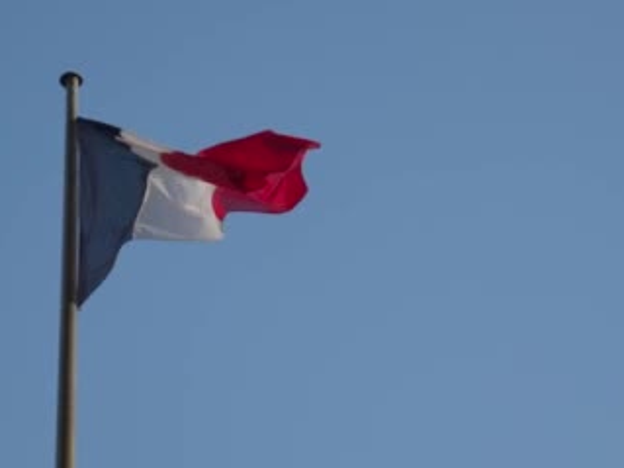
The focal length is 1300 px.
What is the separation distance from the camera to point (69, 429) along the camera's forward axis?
483 inches

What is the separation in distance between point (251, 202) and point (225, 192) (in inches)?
15.0

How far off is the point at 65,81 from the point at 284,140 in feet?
10.3

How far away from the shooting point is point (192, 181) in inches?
624

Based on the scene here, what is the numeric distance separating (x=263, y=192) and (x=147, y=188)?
1662mm

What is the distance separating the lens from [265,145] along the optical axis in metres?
16.3

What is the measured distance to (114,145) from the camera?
15.0 m

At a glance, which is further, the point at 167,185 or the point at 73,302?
the point at 167,185

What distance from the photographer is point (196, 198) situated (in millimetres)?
15930

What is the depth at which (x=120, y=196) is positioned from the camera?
1511 centimetres

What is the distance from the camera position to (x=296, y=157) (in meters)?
16.4

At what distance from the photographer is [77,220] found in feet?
44.9

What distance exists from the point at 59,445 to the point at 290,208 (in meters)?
5.46

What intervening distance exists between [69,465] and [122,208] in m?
3.89

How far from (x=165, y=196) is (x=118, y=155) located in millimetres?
807

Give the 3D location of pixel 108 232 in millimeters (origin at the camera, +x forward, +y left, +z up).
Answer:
(14758, 2317, 22)

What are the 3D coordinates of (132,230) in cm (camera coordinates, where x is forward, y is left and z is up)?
(1510, 210, 5)

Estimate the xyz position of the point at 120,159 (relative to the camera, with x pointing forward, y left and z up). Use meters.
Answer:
(15.13, 2.24, 0.87)

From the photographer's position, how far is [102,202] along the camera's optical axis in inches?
589
